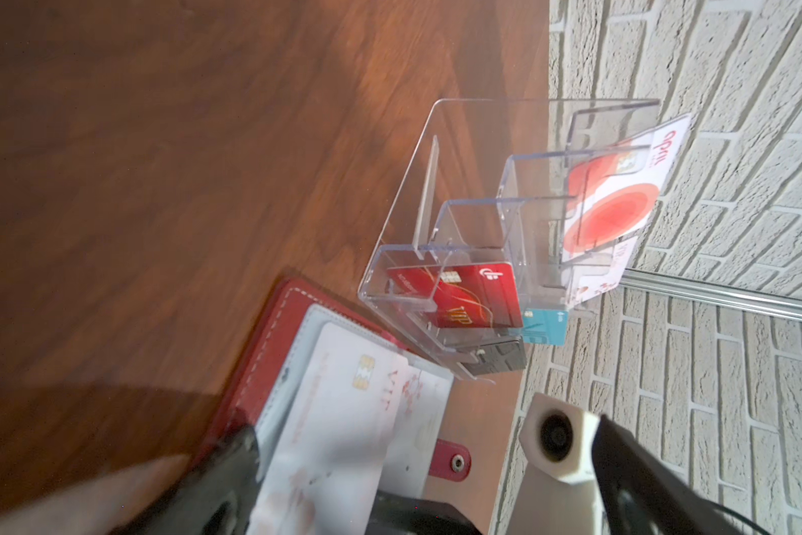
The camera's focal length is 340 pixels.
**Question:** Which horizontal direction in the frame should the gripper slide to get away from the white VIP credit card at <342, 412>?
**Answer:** right

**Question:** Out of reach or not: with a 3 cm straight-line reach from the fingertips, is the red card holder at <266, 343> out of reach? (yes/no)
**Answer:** yes

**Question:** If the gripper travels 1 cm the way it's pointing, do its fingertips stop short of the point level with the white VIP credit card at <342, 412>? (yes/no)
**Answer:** yes

